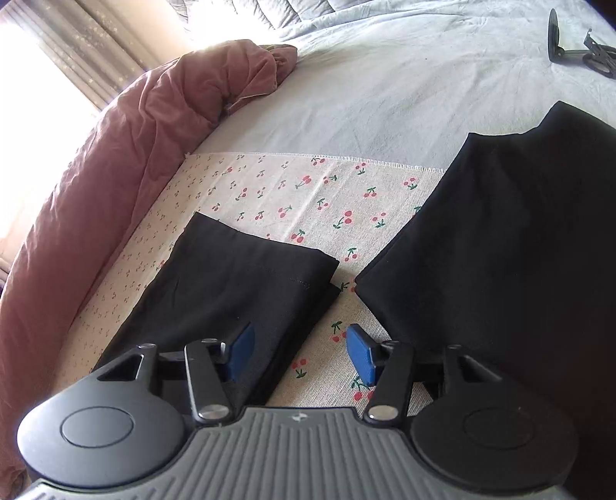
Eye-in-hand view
- depth from camera for the pale blue bedsheet @ [385, 88]
In mm, please. Digits only.
= 287
- Tell me the distance from the viewpoint to the pink duvet @ [114, 162]. In mm, please. Digits only.
= 437
- What distance is the surface at [314, 79] from the camera at? In mm, please. Digits only.
= 411
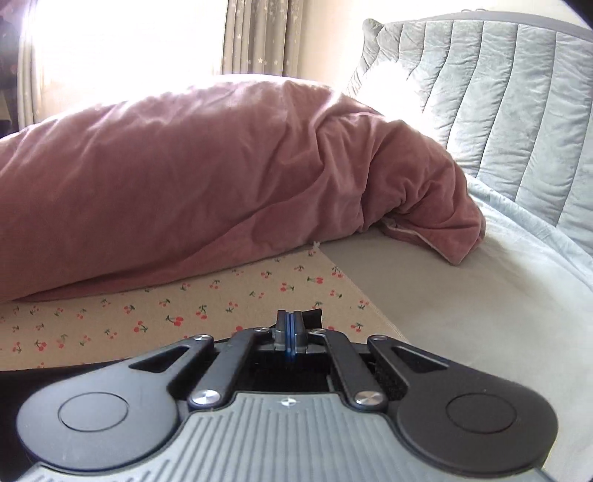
- depth from camera for the surface at [350, 397]
In mm, please. Digits only.
= 57
- Tell me the distance from the viewpoint to the cloth @ [148, 315]. In mm, please. Digits only.
= 242
- What distance is the surface at [59, 355] from the camera at? In mm, please. Digits only.
= 178
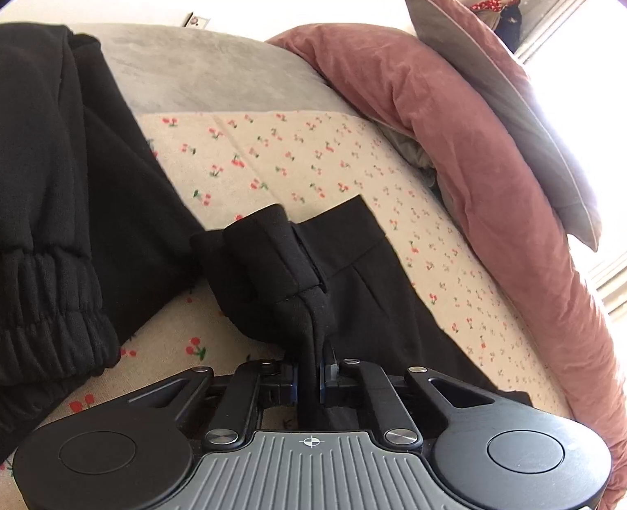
- depth from camera for the cherry-print sheet @ [296, 153]
In mm, please. Digits only.
= 317
- Tell me the distance from the viewpoint to the pink duvet @ [456, 125]. In mm, please. Digits only.
= 437
- What distance is the grey pillow @ [509, 112] from the camera at? In mm, please. Digits only.
= 477
